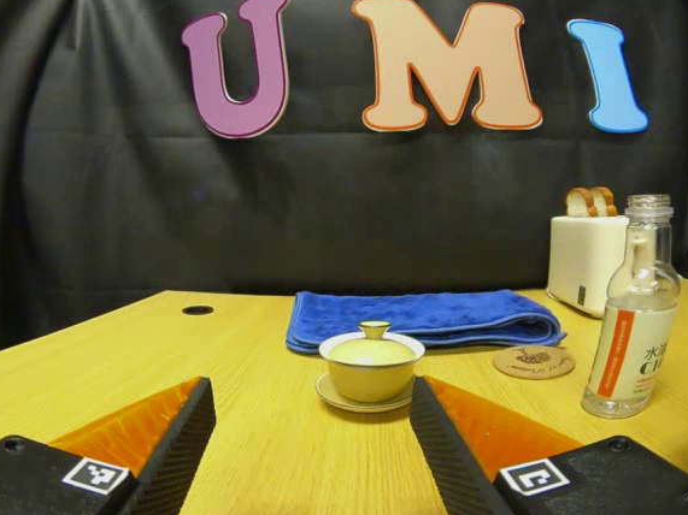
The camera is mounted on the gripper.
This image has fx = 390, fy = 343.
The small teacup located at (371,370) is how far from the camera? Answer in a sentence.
The z-distance from the camera to the small teacup located at (371,370) is 27.7 cm.

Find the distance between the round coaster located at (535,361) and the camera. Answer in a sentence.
As far as I can tell, the round coaster located at (535,361) is 34.9 cm from the camera.

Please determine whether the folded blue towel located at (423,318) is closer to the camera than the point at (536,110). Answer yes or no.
yes

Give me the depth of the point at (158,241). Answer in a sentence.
The estimated depth of the point at (158,241) from the camera is 70.9 cm.

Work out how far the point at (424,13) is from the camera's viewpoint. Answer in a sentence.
Seen from the camera, the point at (424,13) lies at a depth of 57.1 cm.

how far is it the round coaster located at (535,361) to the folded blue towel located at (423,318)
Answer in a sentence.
The vector from the round coaster located at (535,361) to the folded blue towel located at (423,318) has a length of 15.0 cm.

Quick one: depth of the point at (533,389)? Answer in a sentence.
Relative to the camera, the point at (533,389) sits at a depth of 29.7 cm.

